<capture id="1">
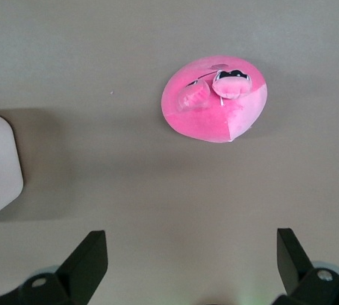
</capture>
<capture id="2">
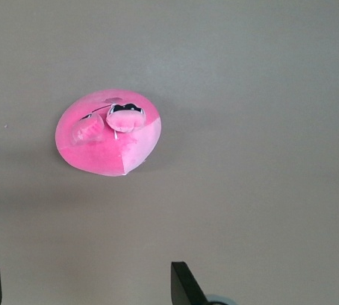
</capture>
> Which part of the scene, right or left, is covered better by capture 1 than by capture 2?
left
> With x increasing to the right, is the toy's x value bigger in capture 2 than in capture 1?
no
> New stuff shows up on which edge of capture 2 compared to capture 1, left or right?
right
